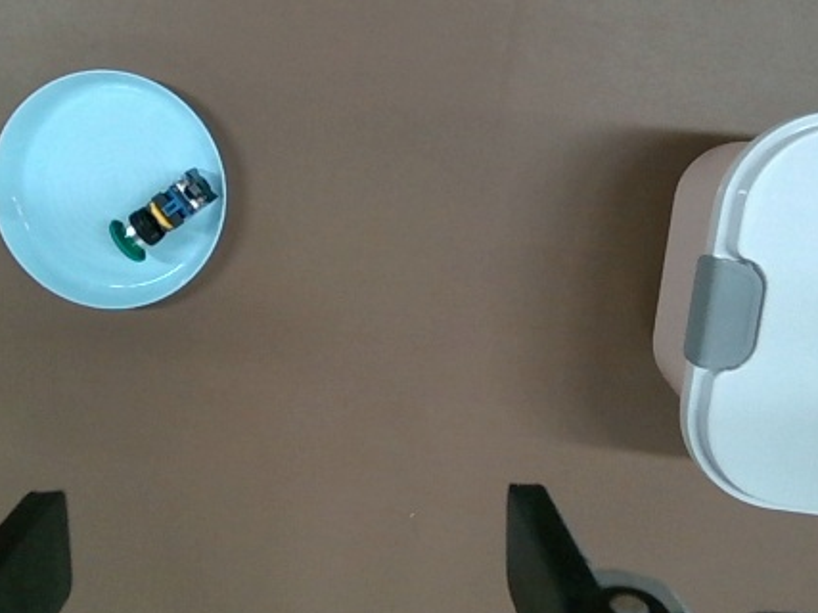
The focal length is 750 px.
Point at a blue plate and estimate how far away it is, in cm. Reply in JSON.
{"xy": [96, 142], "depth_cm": 57.8}
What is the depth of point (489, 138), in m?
0.563
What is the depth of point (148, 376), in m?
0.608
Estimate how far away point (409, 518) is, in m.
0.615
